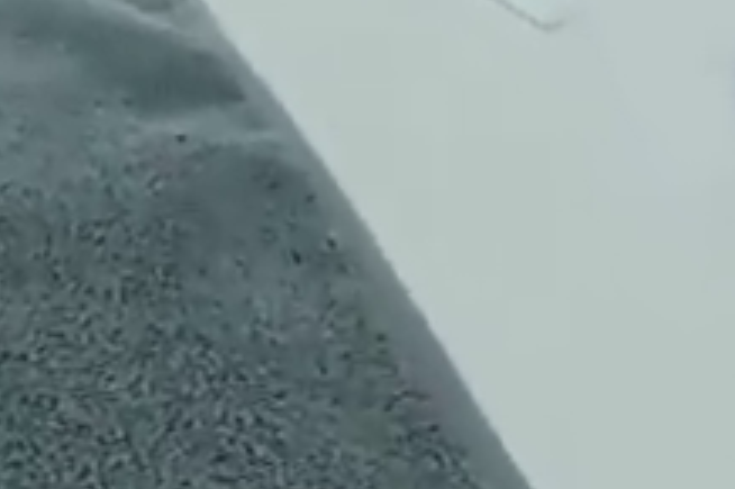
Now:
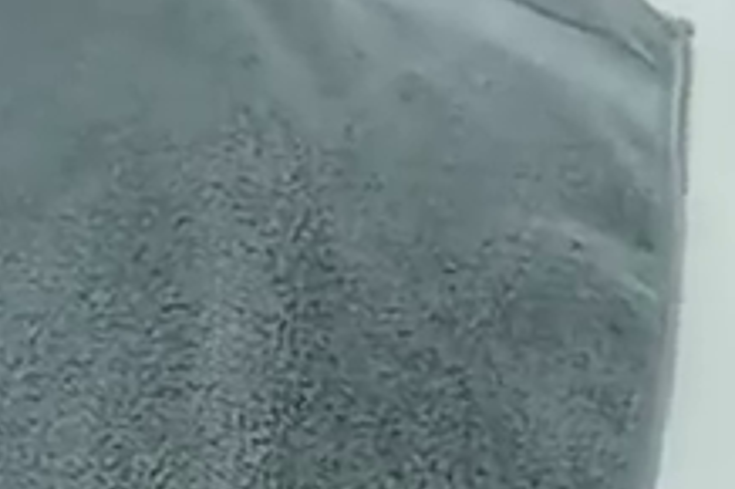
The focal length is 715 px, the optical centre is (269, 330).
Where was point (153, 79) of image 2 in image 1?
out of view
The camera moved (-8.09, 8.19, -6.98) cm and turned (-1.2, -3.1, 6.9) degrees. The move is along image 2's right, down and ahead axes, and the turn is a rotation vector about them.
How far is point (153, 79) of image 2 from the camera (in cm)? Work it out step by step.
In image 1: out of view, so can't triangulate
Depth by eye ≈ 20.2 cm
